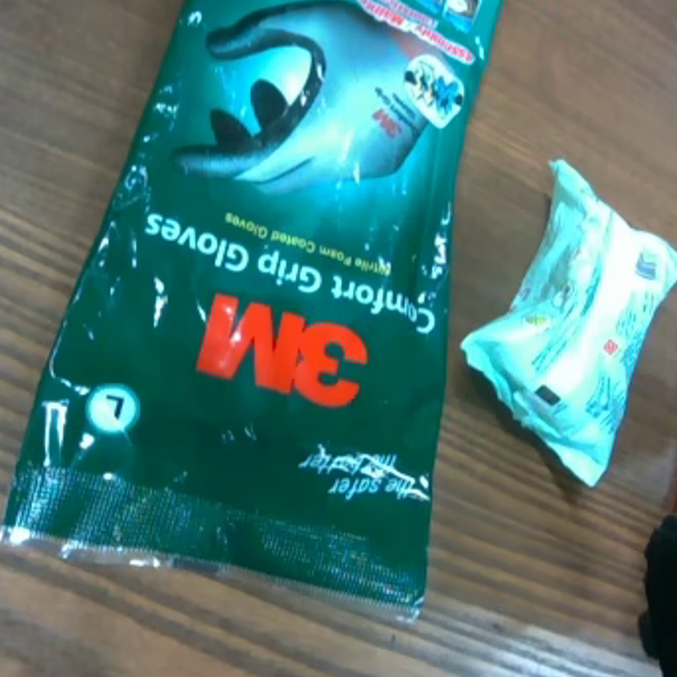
How far ahead of your fingertips is the teal packet at (227, 454), counting only the way the gripper faces in centimetres?
Answer:
Around 10.1cm
What lateral offset do the fingertips have to make up to be aligned with the teal packet at (227, 454) in centimetres?
Answer:
Left 2.8cm
